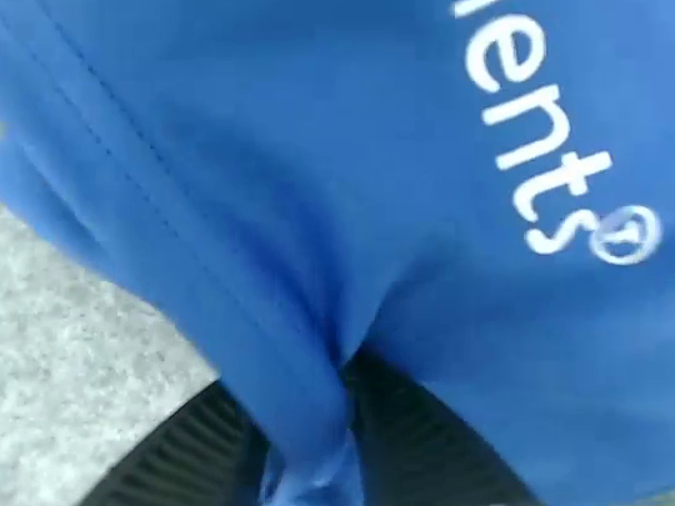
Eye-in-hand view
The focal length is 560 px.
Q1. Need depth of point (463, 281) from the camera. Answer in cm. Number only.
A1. 11.1

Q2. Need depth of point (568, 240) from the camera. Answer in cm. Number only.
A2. 10.8

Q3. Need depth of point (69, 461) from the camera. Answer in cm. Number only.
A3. 12.9

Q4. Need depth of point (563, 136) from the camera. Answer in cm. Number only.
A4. 10.2

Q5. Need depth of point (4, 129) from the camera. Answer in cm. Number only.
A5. 10.2

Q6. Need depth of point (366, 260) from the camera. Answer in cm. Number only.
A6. 10.8

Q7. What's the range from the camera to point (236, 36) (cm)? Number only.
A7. 9.2

